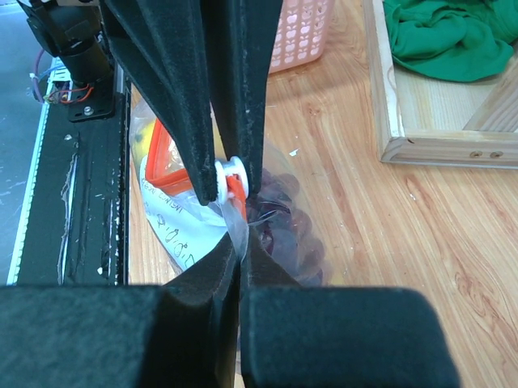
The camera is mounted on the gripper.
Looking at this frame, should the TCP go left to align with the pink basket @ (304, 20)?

No

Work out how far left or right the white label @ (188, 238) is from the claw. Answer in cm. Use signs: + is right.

-3.3

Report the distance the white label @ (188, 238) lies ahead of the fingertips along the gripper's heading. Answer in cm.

1.5

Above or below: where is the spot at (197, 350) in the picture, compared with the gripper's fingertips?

Below

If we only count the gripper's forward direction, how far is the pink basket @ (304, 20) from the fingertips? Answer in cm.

36.2

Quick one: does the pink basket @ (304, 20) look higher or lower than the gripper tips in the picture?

Higher

